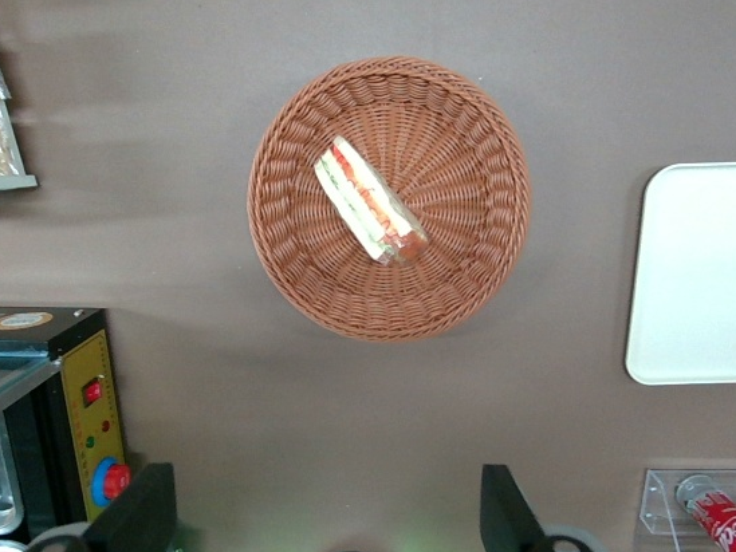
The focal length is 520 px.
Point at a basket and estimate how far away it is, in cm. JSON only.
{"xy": [440, 141], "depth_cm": 55.5}
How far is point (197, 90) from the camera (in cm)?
56.2
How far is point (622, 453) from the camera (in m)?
0.678
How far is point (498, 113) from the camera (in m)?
0.505
